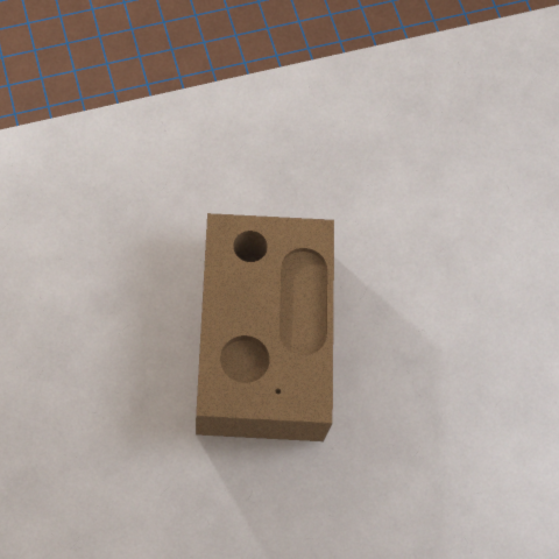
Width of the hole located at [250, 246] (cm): 3 cm
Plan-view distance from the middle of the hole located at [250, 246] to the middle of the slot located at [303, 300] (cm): 7 cm
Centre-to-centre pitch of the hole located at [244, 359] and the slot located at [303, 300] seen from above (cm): 7 cm
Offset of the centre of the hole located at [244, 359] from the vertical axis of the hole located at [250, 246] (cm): 10 cm
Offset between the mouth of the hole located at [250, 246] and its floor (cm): 6 cm
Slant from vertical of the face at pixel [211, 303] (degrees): 90°
